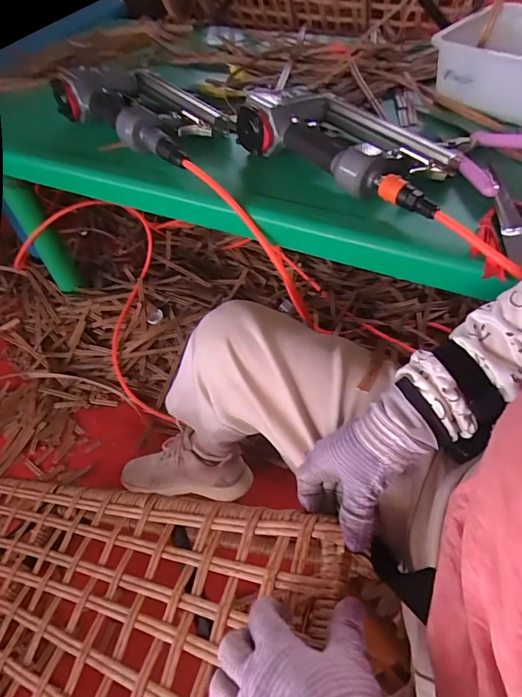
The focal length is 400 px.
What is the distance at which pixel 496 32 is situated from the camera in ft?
1.790

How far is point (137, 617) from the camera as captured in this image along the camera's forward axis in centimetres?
36.5

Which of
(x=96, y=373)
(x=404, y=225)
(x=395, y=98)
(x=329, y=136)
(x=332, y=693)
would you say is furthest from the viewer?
(x=96, y=373)

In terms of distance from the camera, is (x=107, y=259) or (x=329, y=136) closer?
(x=329, y=136)

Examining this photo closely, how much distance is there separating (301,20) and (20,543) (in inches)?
45.48

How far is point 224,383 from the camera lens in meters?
0.438

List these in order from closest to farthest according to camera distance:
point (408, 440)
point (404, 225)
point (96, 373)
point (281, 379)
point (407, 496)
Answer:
point (408, 440) → point (407, 496) → point (281, 379) → point (404, 225) → point (96, 373)

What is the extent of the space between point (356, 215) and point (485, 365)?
0.759 feet

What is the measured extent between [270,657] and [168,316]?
33.04 inches

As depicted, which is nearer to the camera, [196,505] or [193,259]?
[196,505]

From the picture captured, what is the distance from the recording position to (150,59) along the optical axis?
0.755 m

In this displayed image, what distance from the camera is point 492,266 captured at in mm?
387

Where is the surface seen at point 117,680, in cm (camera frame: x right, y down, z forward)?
(-12.0, 27.5, 33.6)

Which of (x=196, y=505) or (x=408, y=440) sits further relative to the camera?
(x=196, y=505)

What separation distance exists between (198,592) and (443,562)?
0.685 feet

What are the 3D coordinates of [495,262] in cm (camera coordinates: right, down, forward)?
(22.3, -8.2, 38.4)

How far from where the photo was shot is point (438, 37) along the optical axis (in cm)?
53.2

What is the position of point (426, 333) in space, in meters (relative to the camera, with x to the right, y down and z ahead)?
(0.379, -0.035, 0.926)

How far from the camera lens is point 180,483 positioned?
707 mm

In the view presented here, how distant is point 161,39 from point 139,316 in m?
0.578

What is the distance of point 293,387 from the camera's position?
0.391 metres

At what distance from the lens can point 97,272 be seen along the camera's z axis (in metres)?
1.099

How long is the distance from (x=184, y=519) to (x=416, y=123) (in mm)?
582
